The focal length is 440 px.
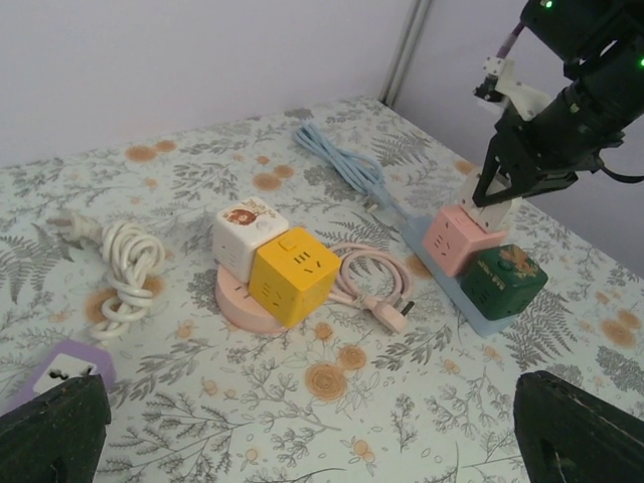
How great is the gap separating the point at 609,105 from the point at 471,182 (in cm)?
16.0

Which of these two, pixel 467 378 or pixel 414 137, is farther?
pixel 414 137

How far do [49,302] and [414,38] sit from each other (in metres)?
0.76

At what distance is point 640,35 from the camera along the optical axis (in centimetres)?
31.9

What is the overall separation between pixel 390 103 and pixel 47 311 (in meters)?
0.76

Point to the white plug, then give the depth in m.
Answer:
[493, 212], 0.474 m

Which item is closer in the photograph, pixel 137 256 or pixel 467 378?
pixel 137 256

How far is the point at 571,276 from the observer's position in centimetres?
61.3

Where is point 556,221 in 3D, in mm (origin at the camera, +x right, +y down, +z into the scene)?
(371, -31, 706)

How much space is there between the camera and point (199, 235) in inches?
19.99

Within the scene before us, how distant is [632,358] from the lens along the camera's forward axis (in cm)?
52.5

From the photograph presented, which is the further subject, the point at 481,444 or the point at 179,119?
the point at 179,119

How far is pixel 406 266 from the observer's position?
1.813 ft

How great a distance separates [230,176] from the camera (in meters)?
0.60

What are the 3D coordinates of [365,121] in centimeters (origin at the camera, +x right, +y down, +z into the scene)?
(8.0, -22.4, 81.7)

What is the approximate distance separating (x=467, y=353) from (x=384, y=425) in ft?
0.45

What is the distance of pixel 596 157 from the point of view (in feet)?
1.26

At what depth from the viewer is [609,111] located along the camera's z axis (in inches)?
13.81
